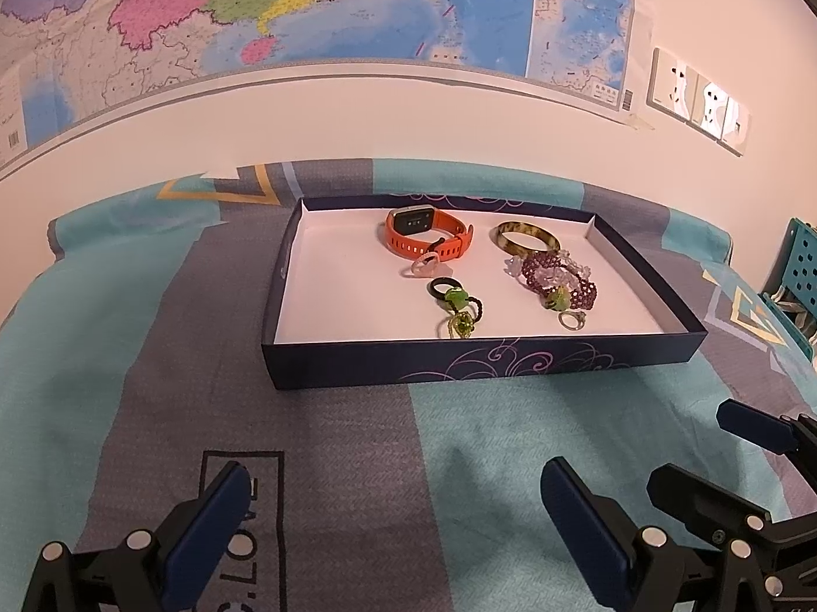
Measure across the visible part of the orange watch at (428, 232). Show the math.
Physical size ≈ 6.8 cm
Edge pixels: (385, 232), (472, 233)
Size in the image = √((472 − 385)² + (233 − 232)²) = 87 px
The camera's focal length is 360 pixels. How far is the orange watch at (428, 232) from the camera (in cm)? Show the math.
Depth = focal length × physical size ÷ size in the image = 360 × 6.8 ÷ 87 = 28.1 cm
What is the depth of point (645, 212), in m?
0.376
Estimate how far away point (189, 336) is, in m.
0.201
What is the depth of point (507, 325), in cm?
22.2
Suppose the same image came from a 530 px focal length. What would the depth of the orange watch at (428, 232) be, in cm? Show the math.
Depth = focal length × physical size ÷ size in the image = 530 × 6.8 ÷ 87 = 41.4 cm
